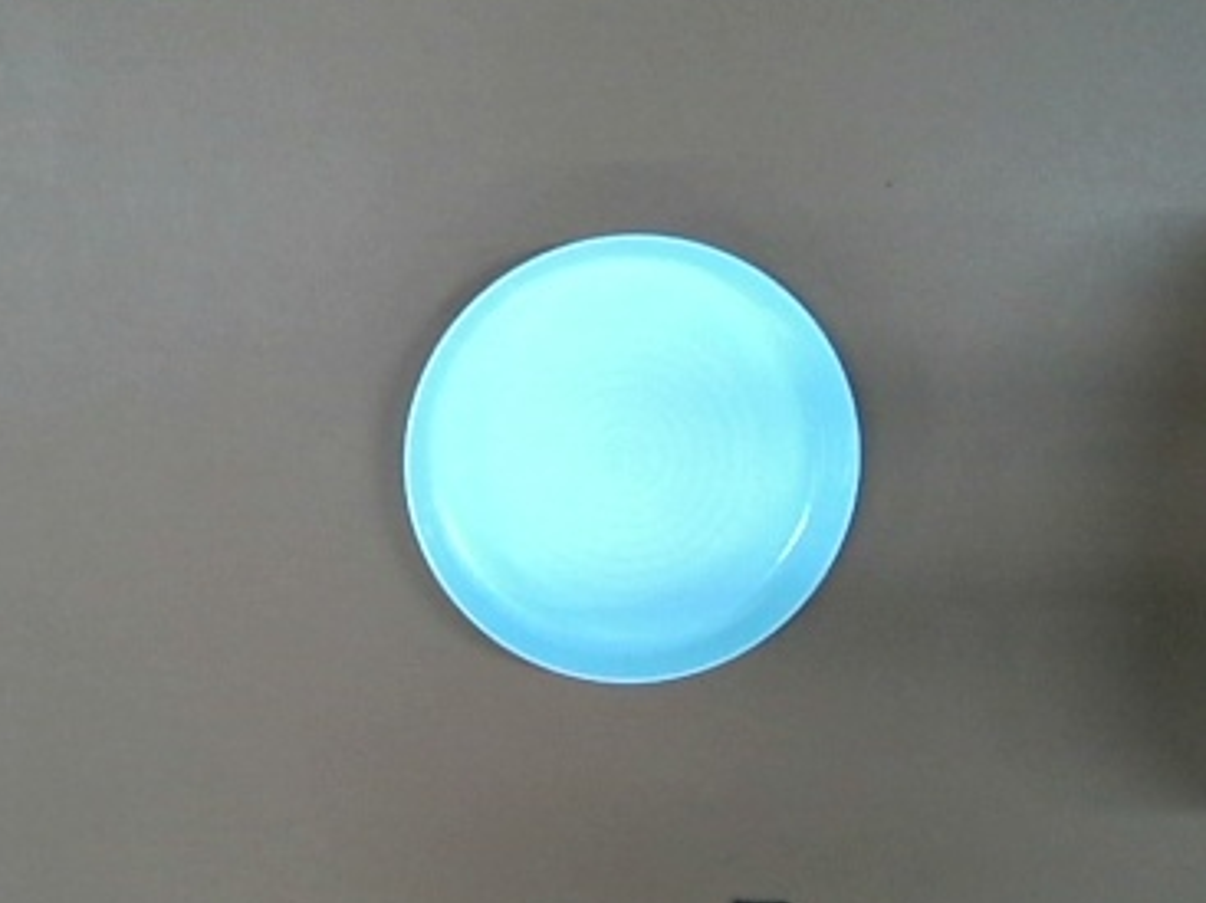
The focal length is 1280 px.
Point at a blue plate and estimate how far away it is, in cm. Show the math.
Location: (635, 418)
Opposite edges: (405, 458), (859, 458)
Apparent span = 859 - 405 = 454 px
Physical span: about 18.5 cm
Distance = focal length * physical span / apparent span = 1280 * 18.5 / 454 = 52.2 cm
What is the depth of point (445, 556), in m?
0.535
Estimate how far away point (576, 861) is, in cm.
56.7
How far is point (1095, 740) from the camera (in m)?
0.547
